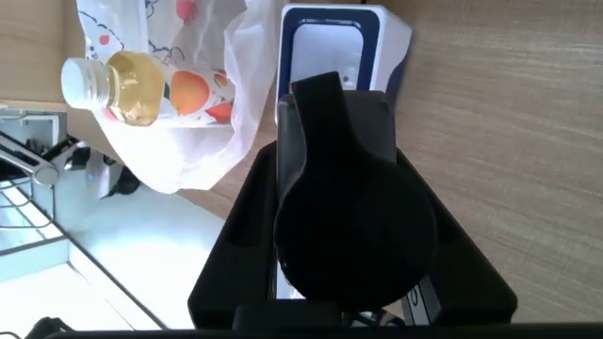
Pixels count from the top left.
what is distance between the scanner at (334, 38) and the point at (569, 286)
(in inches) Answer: 9.7
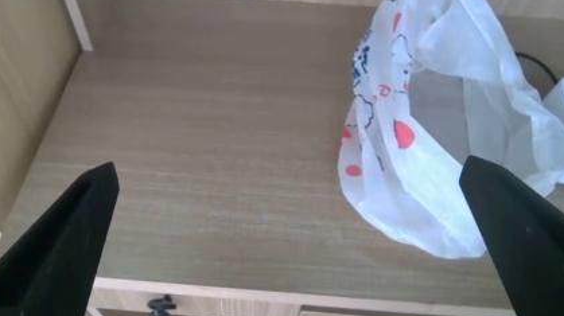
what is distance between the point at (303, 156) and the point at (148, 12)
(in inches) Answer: 13.2
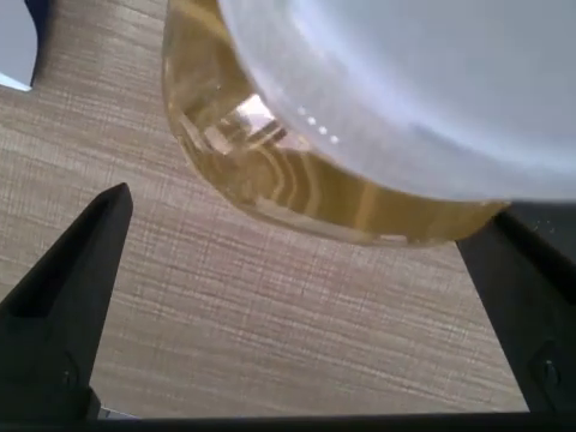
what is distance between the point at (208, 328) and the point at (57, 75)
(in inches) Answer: 5.7
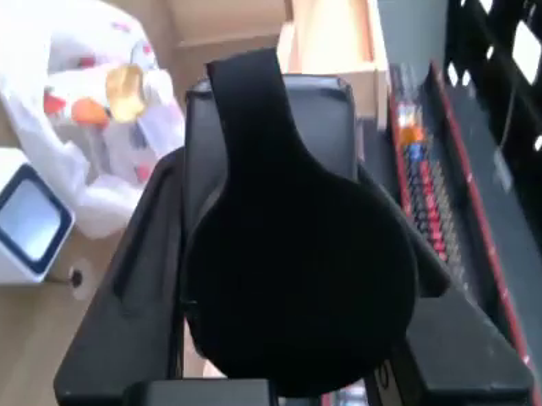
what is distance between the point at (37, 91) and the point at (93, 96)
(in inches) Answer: 2.2
